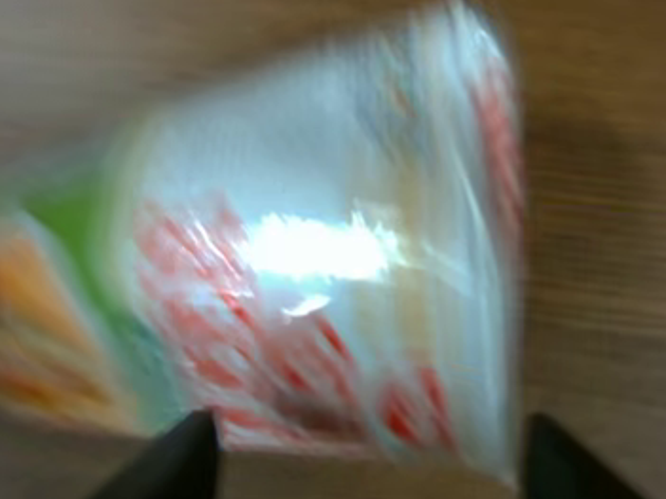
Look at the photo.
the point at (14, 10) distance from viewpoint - 201 mm
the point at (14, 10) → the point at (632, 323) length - 217 mm
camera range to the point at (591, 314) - 179 mm
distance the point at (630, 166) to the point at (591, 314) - 45 mm
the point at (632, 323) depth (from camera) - 177 mm
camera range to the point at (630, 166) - 175 mm
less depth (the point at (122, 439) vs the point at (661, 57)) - the point at (661, 57)
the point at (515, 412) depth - 184 mm
